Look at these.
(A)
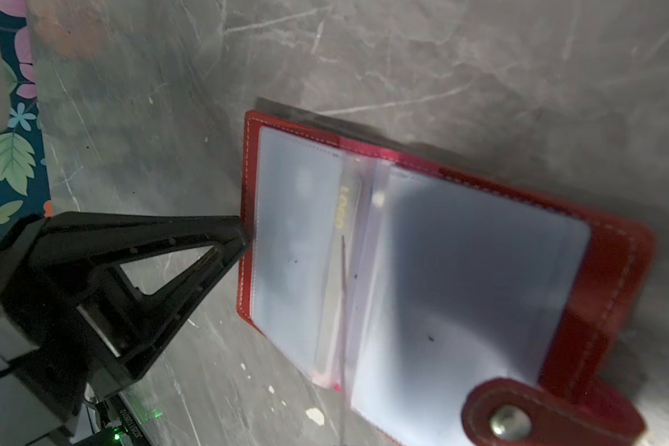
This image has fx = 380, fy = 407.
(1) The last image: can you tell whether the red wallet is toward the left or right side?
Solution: right
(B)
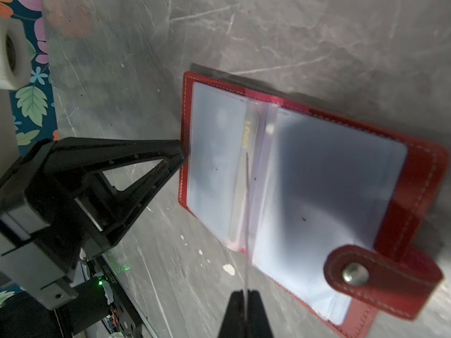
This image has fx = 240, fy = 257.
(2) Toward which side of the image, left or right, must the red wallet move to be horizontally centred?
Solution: left
